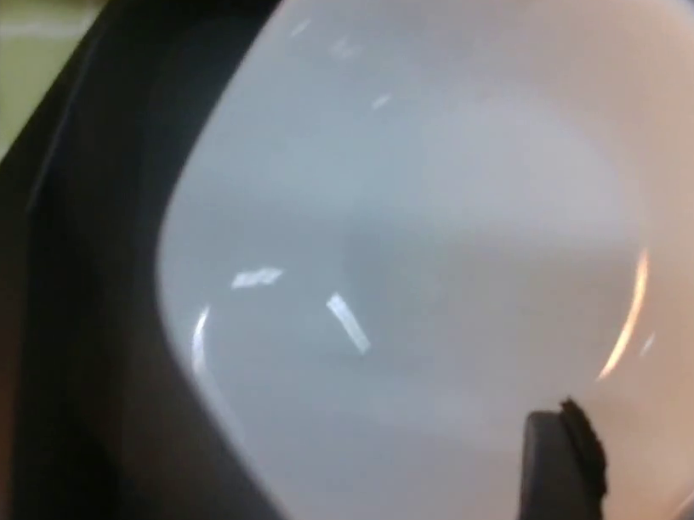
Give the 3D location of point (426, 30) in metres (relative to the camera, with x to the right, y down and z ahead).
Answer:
(0.017, -0.048, 0.162)

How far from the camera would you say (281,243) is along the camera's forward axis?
0.19 m

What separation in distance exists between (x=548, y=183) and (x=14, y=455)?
0.17 meters

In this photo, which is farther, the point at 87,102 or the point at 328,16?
the point at 87,102

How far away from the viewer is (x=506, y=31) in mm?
154

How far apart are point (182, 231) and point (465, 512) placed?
0.308 feet

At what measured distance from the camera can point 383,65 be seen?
17.1 centimetres

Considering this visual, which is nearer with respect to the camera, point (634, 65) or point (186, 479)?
point (634, 65)

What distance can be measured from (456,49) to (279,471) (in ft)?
0.34

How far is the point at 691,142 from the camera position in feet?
0.45

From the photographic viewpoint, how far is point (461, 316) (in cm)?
18.1

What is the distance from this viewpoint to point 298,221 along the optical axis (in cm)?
19.3

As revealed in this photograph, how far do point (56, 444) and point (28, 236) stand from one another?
0.06m

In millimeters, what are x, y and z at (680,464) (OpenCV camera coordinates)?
(63, 39, 140)

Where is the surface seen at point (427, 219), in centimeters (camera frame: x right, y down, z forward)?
(1.9, -1.0, 18.2)

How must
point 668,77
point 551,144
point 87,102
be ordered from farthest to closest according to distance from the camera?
point 87,102 → point 551,144 → point 668,77

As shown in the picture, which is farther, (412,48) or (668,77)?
(412,48)

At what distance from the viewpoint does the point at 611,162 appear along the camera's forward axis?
0.514 ft

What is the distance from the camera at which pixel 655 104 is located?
14.2 centimetres

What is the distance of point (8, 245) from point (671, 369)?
176 mm

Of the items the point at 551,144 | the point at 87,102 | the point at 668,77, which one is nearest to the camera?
the point at 668,77

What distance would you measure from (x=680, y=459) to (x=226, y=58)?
14.8 cm

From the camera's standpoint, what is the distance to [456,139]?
174 mm
